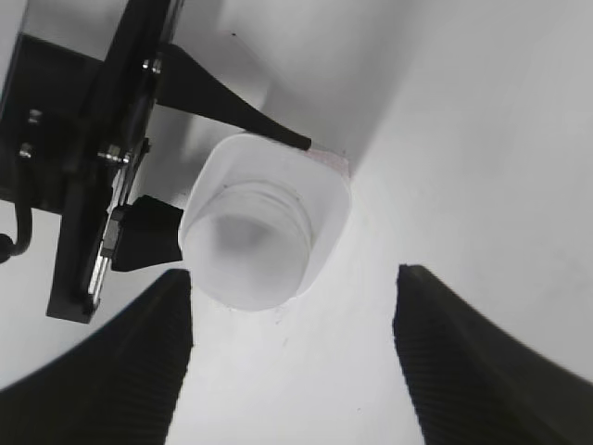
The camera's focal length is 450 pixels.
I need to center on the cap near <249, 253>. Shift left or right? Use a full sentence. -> With respect to the fingers, the cap near <249, 253> is located on the left.
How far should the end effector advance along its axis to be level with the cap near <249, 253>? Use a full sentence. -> For the fingertips to be even with the cap near <249, 253>, the arm must advance 0.010 m.
